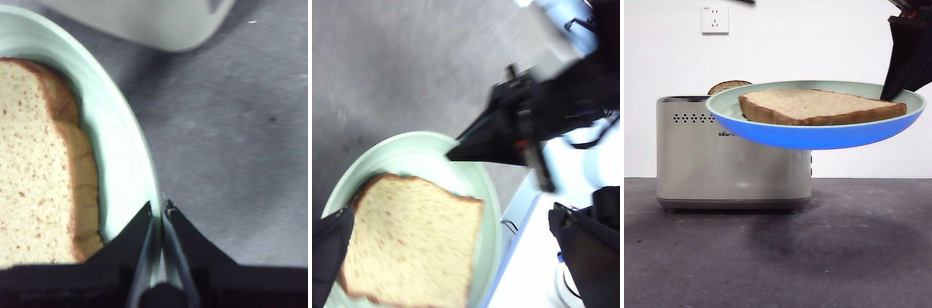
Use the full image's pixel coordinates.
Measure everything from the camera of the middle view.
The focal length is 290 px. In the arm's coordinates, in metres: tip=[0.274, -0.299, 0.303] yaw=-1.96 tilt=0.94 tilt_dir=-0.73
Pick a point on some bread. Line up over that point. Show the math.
Bread: pixel (413, 244)
Going straight down, the gripper lands at: (384, 260)
Error right in the picture ~ 0.024 m
Error up in the picture ~ 0.015 m
Picture right, in the arm's axes = (cos(yaw), sin(yaw)) = (cos(-1.96), sin(-1.96)) = (-0.379, -0.925)
Picture up, in the arm's axes = (-sin(yaw), cos(yaw)) = (0.925, -0.379)
Move = error right * picture right + error up * picture up = 0.024 * (-0.379, -0.925) + 0.015 * (0.925, -0.379) = (0.005, -0.028) m
Goal = tip + move = (0.274, -0.299) + (0.005, -0.028) = (0.279, -0.327) m
Distance to move = sqrt(0.005**2 + (-0.028)**2) = 0.028 m
Lined up to begin with (within 0.02 m)? 0.028 >= 0.02, so no
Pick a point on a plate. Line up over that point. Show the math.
Plate: pixel (404, 144)
Going straight down, the gripper lands at: (384, 260)
Error right in the picture ~ 0.003 m
Error up in the picture ~ 0.102 m
Picture right, in the arm's axes = (cos(yaw), sin(yaw)) = (cos(-1.96), sin(-1.96)) = (-0.379, -0.925)
Picture up, in the arm's axes = (-sin(yaw), cos(yaw)) = (0.925, -0.379)
Move = error right * picture right + error up * picture up = 0.003 * (-0.379, -0.925) + 0.102 * (0.925, -0.379) = (0.093, -0.041) m
Goal = tip + move = (0.274, -0.299) + (0.093, -0.041) = (0.367, -0.340) m
Distance to move = sqrt(0.093**2 + (-0.041)**2) = 0.102 m
Lined up to begin with (within 0.02 m)? 0.102 >= 0.02, so no
